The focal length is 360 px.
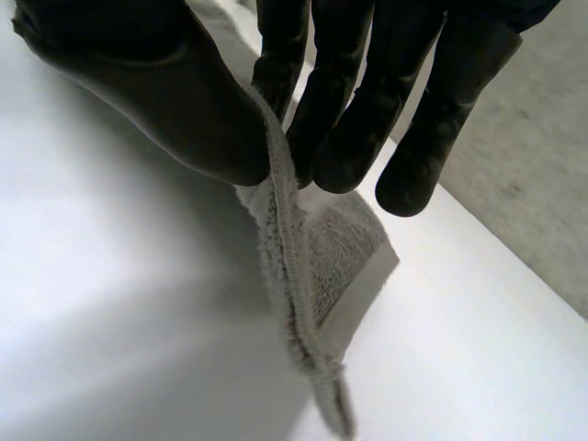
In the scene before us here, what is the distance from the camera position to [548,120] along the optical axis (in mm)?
548

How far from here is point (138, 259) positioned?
274mm

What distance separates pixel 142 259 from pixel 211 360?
0.093 m

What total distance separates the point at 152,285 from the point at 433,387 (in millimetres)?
267

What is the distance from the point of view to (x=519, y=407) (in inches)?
14.26

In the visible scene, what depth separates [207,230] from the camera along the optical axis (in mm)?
324

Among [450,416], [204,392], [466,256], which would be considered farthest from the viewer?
[466,256]

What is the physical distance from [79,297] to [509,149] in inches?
24.69

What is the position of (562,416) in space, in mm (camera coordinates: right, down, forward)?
(287, 210, 379)

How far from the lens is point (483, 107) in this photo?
1.972 feet

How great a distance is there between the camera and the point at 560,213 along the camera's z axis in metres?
0.551

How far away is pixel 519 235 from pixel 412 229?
0.219 metres

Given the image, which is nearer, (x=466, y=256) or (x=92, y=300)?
(x=92, y=300)

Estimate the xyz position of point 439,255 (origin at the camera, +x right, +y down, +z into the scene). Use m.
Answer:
(0.203, 0.053, 0.494)

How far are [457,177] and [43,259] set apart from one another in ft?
2.031

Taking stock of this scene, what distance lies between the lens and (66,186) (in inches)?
11.50

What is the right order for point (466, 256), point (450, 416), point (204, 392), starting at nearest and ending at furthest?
point (204, 392) < point (450, 416) < point (466, 256)

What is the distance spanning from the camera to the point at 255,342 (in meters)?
0.273

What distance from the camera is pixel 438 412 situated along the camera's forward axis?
1.036ft

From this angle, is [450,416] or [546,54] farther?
[546,54]

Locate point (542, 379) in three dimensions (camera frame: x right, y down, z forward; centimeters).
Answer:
(28.6, 18.5, 40.7)

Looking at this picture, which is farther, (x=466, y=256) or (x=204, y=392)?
(x=466, y=256)

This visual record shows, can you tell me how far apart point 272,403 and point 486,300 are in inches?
13.56
